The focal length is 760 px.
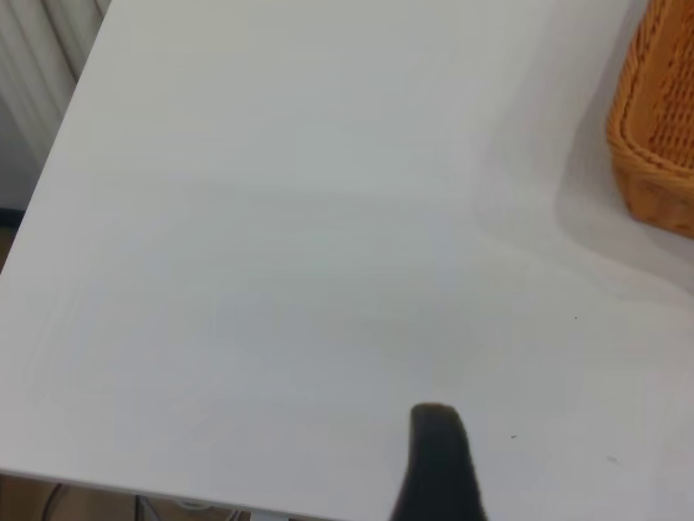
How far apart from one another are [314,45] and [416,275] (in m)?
0.23

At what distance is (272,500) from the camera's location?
46.5 cm

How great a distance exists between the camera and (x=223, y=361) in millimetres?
511

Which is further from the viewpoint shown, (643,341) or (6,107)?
(6,107)

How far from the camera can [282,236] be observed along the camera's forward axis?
55.8 cm

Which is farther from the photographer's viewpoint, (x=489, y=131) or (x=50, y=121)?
(x=50, y=121)

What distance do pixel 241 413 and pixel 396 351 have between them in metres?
0.11

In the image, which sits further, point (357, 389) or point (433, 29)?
point (433, 29)

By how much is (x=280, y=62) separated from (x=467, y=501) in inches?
23.01

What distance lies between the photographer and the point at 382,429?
0.48 metres

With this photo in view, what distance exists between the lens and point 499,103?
0.61m

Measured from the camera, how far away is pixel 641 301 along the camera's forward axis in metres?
0.52

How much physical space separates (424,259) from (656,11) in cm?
24.0

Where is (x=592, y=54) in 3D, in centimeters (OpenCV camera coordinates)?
(20.0, -16.9, 63.5)

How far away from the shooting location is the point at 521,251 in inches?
21.50

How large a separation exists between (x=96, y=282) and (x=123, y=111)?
0.16m

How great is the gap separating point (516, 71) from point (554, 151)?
0.08m

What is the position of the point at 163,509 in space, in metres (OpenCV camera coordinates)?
(-0.308, 0.419, 1.273)

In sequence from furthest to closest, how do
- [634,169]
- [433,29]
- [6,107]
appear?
[6,107] → [433,29] → [634,169]

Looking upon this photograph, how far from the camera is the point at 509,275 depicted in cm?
53.7

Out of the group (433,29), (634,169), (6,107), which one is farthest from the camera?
(6,107)

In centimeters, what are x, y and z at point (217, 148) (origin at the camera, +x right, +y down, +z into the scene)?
(-10.2, -8.8, 59.9)

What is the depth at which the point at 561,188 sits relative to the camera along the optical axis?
572mm
